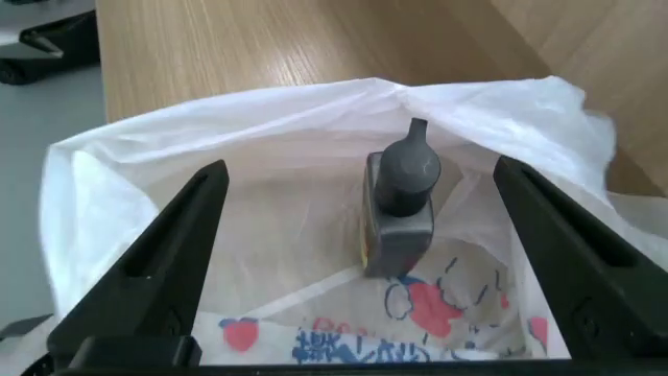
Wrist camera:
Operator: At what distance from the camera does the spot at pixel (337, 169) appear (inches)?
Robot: 11.3 inches
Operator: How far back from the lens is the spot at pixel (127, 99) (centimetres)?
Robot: 32.9 centimetres
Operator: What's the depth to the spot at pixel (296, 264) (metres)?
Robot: 0.255 metres
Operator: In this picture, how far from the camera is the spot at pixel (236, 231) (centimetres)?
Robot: 26.6 centimetres
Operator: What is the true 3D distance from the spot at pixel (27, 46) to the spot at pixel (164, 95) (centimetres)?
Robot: 114.3 centimetres
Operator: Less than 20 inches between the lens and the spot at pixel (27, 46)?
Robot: no
